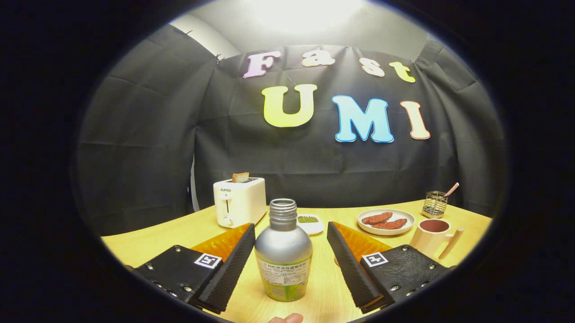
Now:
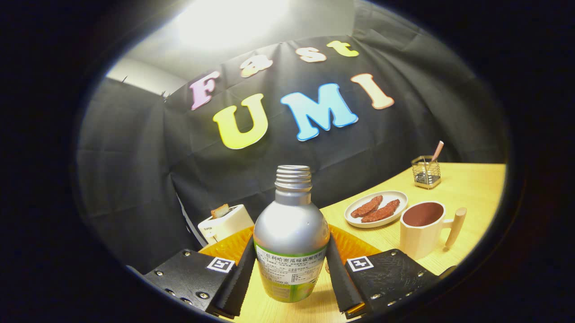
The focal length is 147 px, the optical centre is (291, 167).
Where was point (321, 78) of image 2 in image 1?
[374, 92]
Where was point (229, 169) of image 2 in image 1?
[258, 143]
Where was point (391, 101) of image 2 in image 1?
[427, 135]
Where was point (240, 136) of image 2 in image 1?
[282, 116]
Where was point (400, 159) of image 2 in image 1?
[415, 190]
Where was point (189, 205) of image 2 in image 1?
[202, 163]
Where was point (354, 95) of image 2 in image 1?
[398, 118]
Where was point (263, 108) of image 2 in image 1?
[313, 99]
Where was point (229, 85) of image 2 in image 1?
[287, 67]
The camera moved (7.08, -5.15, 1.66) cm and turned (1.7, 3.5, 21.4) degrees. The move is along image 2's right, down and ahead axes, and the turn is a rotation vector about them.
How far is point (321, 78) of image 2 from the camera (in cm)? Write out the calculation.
Same point in image 1: (374, 92)
Lens distortion: too large to triangulate
Depth by eye: about 66.8 cm
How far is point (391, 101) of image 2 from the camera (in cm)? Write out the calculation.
Same point in image 1: (427, 135)
Lens distortion: too large to triangulate
Depth by eye: about 62.8 cm
